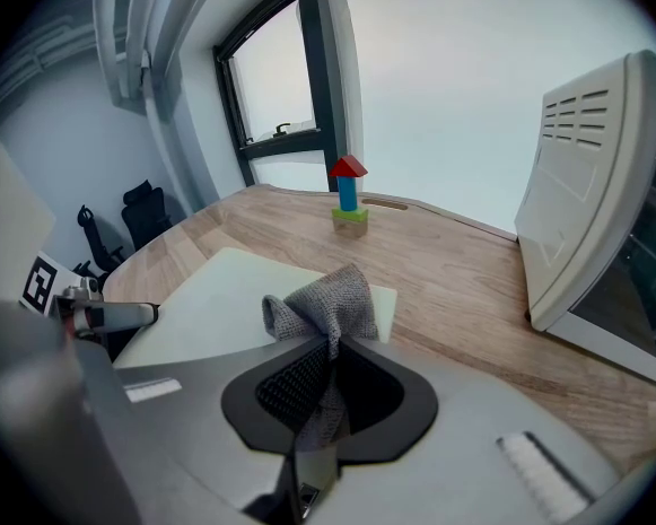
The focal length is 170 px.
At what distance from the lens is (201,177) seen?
116.4cm

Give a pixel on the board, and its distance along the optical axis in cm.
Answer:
(219,291), 16.4 cm

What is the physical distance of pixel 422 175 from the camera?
1.866 feet

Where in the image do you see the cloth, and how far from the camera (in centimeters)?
(323, 304), 11.0 centimeters

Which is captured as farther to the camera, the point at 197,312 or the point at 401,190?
the point at 401,190

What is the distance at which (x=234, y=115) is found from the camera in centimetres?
89.4

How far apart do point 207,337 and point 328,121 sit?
31.06 inches

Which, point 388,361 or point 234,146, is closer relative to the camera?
point 388,361

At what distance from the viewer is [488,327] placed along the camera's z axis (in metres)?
0.138

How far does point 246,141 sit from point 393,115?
109.2 centimetres

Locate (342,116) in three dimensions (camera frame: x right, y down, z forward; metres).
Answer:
(0.055, -0.616, 0.581)

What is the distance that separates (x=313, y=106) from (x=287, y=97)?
1.040 ft

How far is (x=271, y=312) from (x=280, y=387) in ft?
0.203

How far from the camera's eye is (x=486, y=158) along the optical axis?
0.378 m

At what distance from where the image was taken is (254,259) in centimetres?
19.3

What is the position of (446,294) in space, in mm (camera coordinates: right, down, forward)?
(146, 41, 182)

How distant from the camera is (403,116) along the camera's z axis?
47.2 cm

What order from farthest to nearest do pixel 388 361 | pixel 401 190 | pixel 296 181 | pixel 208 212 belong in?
pixel 296 181
pixel 401 190
pixel 208 212
pixel 388 361

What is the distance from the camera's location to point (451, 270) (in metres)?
0.207
